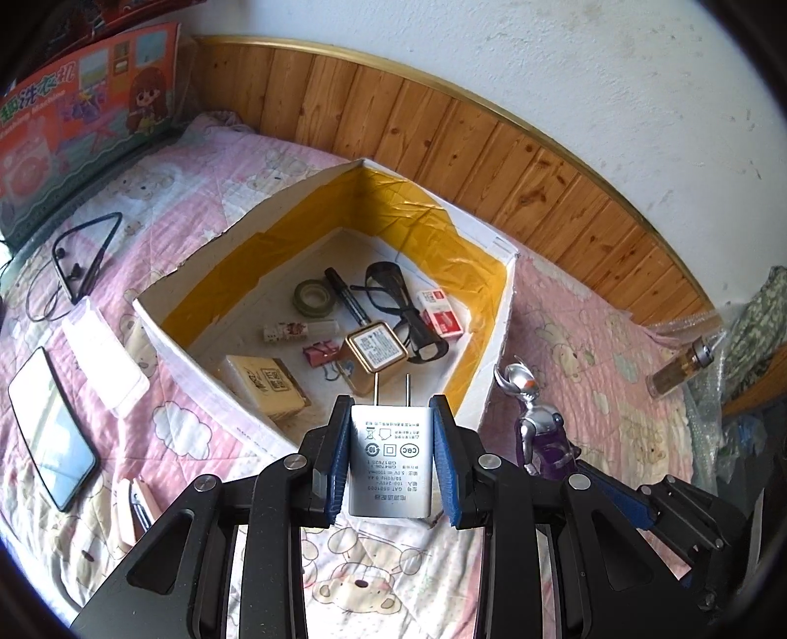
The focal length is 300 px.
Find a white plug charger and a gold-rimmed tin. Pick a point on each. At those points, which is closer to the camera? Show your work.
White plug charger: at (390, 462), depth ≈ 9.6 cm
Gold-rimmed tin: at (376, 346), depth ≈ 26.8 cm
Compare the depths: 9.6 < 26.8
Answer: white plug charger
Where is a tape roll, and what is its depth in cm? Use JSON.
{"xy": [313, 296], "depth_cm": 33.5}
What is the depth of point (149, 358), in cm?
22.6
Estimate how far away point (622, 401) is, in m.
0.43
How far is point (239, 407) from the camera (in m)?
0.13
